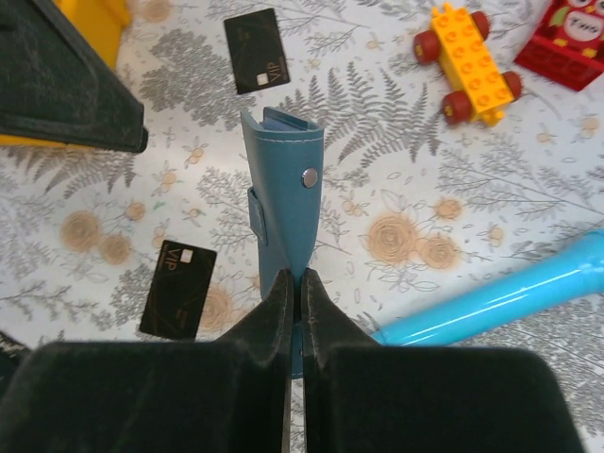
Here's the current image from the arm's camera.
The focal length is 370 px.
The distance from the camera to the surface at (72, 180) is 14.1 in.
In this image, the depth of the surface at (410, 97) is roughly 13.4 in.
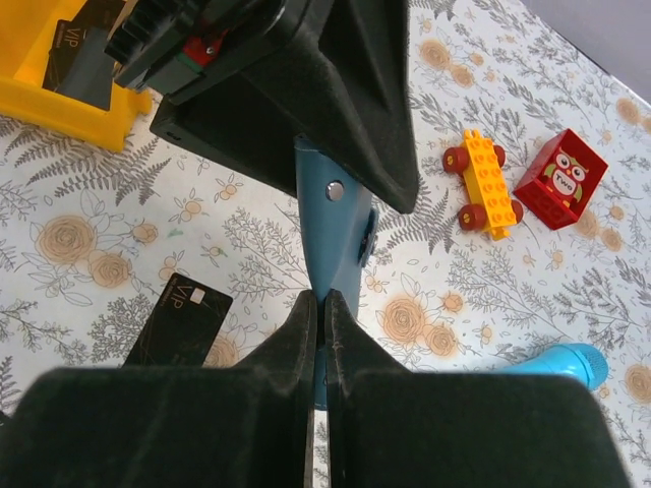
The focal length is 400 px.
The distance from the camera to the surface at (318, 60) is 3.4 in.
In this image, the depth of the surface at (323, 278) is roughly 5.1 in.
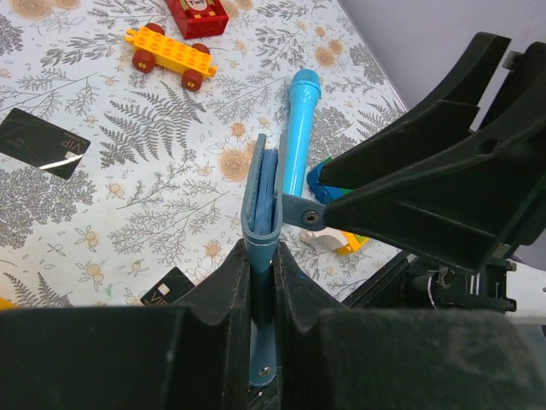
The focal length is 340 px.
The distance from the camera to the surface at (433, 72) is 23.9 in.
In this image, the depth of the surface at (200, 213) is roughly 16.4 in.
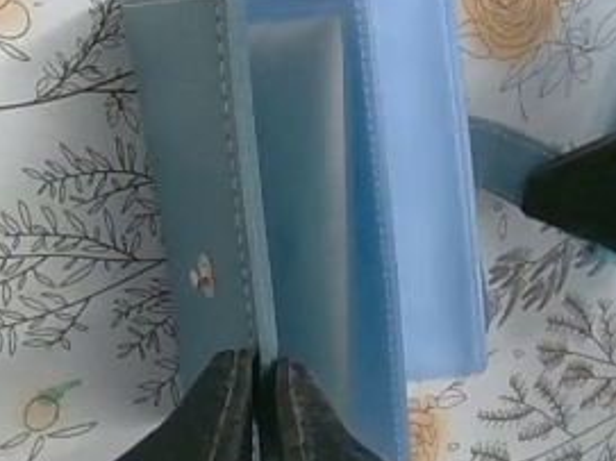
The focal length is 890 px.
The distance from the camera to the surface at (539, 121) is 11.1 in.
In this image, the depth of the surface at (48, 316) is roughly 7.8 in.
